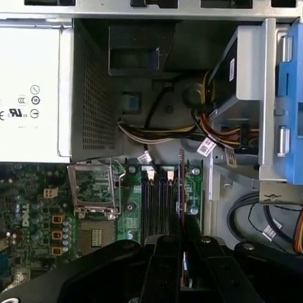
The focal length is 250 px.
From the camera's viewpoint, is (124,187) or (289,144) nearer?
(289,144)

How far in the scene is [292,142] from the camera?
12.6 centimetres

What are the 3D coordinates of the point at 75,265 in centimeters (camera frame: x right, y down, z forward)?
(-2.9, 4.3, 9.5)

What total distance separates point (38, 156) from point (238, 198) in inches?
9.00

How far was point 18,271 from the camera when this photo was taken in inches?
11.69

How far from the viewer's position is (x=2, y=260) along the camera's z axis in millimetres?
291

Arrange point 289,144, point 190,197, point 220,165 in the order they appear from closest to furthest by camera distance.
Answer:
point 289,144 < point 220,165 < point 190,197

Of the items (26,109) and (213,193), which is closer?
(26,109)

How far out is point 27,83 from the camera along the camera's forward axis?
0.476 ft

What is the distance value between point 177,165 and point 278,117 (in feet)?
0.53

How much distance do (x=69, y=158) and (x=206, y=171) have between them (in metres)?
0.18

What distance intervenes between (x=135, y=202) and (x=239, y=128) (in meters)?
0.14

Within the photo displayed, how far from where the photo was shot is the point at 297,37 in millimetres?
123

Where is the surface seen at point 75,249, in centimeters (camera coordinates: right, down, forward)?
(-8.8, 11.3, 29.1)

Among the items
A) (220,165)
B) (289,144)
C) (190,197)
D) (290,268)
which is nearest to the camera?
(290,268)

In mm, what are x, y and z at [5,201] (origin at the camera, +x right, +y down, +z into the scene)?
(-170, 59, 297)

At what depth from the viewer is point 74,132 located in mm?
148

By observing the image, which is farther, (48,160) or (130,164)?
(130,164)

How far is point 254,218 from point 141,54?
23.8cm

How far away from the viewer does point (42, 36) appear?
144mm

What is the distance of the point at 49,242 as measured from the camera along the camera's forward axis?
0.29 metres

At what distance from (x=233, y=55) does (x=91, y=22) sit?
85mm

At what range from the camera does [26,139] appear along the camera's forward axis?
0.477 ft
